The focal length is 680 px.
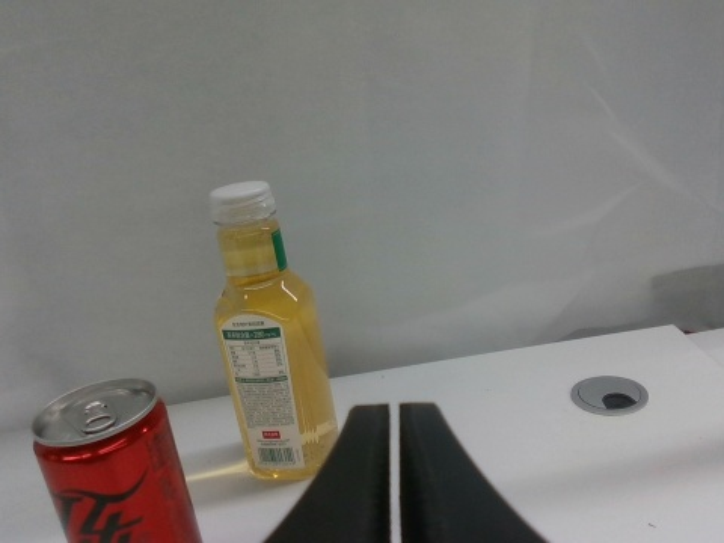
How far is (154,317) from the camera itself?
0.596m

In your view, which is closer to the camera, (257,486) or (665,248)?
(257,486)

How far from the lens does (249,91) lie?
541 mm

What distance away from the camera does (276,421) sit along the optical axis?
45.7 cm

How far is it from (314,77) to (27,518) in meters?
0.385

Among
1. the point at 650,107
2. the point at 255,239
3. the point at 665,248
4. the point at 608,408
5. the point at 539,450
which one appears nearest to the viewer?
the point at 255,239

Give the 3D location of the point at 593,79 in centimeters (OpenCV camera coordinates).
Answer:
(19.7, -16.3, 58.2)

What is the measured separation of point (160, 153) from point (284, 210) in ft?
0.356

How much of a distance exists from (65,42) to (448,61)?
0.295 meters

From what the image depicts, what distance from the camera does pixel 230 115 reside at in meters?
0.546

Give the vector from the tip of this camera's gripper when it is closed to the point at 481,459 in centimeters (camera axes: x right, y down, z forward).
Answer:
(7.5, 9.6, 34.9)

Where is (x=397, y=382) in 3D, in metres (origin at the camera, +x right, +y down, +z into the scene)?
(0.031, 0.096, 0.588)

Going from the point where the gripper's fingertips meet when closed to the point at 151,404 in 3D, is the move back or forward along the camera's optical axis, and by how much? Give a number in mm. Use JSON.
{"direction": "forward", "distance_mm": 200}

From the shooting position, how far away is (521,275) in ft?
2.065

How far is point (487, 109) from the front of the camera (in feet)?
1.881

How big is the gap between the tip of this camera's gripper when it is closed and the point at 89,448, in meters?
0.229

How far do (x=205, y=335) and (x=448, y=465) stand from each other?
1.764 ft

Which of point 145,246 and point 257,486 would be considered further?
point 145,246

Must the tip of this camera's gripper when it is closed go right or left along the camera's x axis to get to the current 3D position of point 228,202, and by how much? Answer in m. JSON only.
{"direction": "left", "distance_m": 0.090}

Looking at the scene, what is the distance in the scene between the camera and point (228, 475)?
0.492m

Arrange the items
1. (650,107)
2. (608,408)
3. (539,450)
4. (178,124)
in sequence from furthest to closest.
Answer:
1. (650,107)
2. (178,124)
3. (608,408)
4. (539,450)

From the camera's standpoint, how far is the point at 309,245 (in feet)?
1.934

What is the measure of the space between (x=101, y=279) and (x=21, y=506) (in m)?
0.185

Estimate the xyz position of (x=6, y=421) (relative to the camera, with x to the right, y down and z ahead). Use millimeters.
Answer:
(-317, 134, 612)

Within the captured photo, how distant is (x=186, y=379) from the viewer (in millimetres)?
619

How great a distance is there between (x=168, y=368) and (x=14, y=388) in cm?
13.3

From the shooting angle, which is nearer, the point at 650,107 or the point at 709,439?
the point at 709,439
